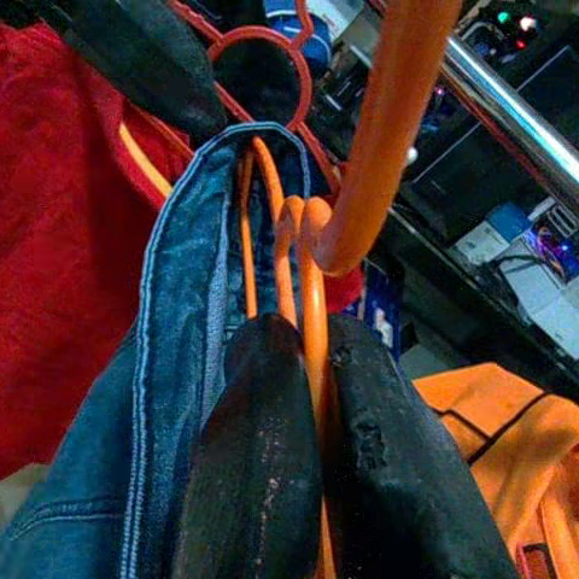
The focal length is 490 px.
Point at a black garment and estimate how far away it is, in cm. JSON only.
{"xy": [253, 497], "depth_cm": 5.7}
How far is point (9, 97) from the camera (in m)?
0.345
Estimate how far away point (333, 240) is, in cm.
6.6
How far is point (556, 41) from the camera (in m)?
0.876
